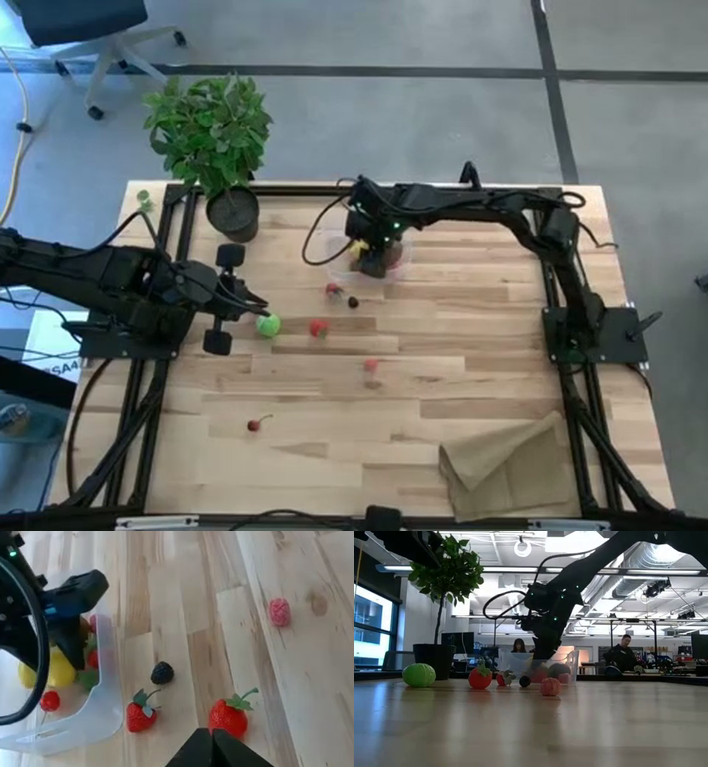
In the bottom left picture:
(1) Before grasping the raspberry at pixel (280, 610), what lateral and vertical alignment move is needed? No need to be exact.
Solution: Right by 0.09 meters, then up by 0.02 meters
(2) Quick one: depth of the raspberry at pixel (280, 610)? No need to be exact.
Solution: About 0.35 meters
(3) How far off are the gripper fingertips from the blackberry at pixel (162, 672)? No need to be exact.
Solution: About 0.25 meters
